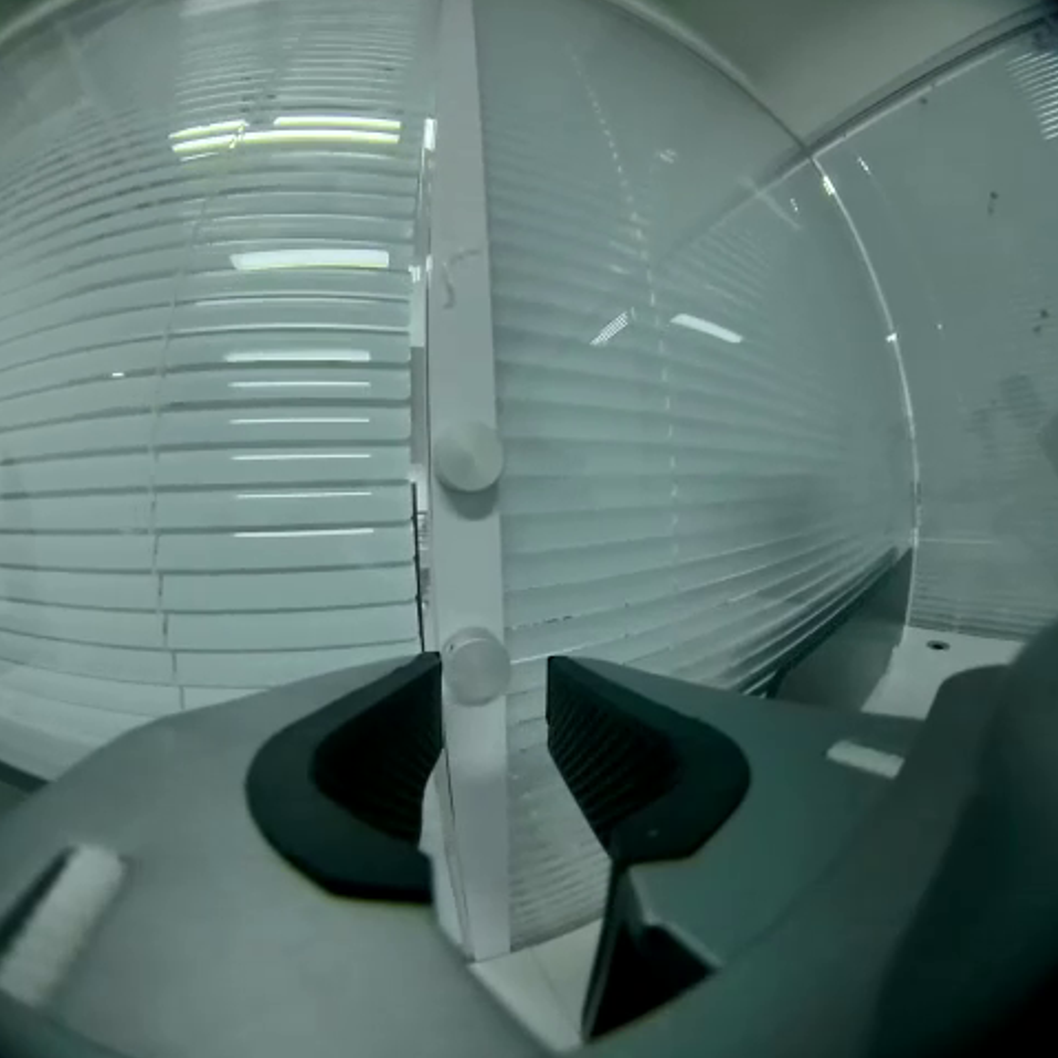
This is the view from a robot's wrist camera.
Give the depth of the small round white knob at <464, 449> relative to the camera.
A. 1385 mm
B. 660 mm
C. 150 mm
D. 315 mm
C
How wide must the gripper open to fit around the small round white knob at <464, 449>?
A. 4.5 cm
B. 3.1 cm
B
